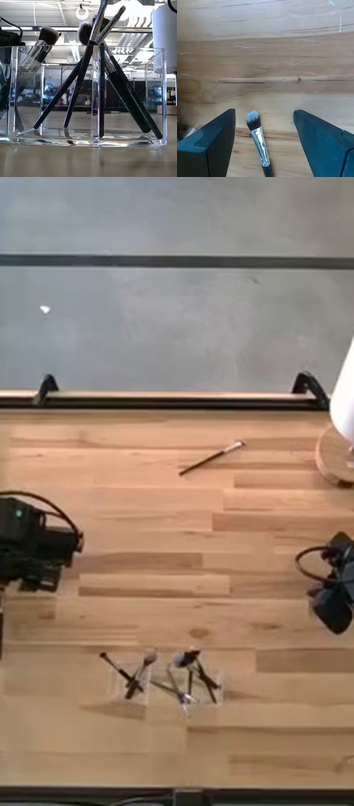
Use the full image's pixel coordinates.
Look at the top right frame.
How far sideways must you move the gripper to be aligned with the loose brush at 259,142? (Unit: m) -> Around 0.007 m left.
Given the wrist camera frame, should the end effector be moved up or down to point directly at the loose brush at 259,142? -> It has to go down to point at the loose brush at 259,142.
